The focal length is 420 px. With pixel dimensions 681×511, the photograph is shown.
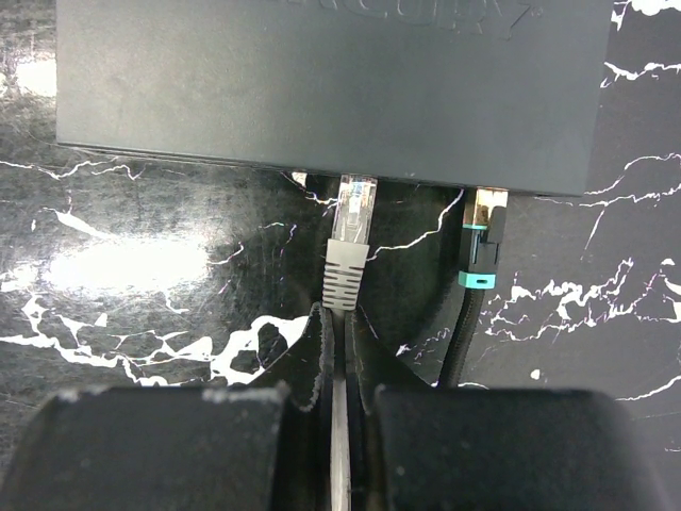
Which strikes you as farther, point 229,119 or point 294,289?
point 294,289

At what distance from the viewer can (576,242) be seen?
168 mm

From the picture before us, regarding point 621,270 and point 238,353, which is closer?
point 238,353

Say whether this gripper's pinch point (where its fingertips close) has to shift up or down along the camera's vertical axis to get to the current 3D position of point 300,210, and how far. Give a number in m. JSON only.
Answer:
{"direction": "up", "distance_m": 0.037}

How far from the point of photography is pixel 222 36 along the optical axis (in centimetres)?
11.0

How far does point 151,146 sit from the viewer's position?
0.371 ft

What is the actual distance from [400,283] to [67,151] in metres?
0.120

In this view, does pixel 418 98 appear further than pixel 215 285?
No

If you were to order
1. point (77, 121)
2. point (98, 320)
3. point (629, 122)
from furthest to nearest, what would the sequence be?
point (629, 122) > point (98, 320) > point (77, 121)

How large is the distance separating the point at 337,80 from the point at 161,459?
0.108 metres

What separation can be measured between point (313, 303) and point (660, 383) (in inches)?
6.43

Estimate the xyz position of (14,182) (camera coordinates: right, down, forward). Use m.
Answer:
(-0.103, -0.024, 0.129)

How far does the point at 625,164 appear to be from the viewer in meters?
0.166

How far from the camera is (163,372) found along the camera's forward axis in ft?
0.478

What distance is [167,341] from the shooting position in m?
0.144

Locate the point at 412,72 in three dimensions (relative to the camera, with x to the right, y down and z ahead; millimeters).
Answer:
(19, -54, 119)

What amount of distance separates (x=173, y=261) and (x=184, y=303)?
0.050 feet

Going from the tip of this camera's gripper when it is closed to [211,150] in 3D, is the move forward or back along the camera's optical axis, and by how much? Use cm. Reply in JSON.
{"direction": "back", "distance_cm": 3.4}

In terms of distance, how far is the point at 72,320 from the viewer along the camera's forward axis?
0.138m

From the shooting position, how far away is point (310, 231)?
0.485 ft

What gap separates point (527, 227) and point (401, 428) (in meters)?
0.142

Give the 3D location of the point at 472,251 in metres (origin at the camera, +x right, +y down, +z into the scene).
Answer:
(0.045, -0.003, 0.145)

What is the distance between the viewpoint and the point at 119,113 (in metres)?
0.111

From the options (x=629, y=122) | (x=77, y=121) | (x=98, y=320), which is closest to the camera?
(x=77, y=121)

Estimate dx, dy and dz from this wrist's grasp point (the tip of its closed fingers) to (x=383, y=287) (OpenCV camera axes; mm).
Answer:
(16, -9, 7)

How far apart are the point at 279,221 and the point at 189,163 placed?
0.115ft

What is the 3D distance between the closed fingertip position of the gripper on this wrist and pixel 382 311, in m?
0.018
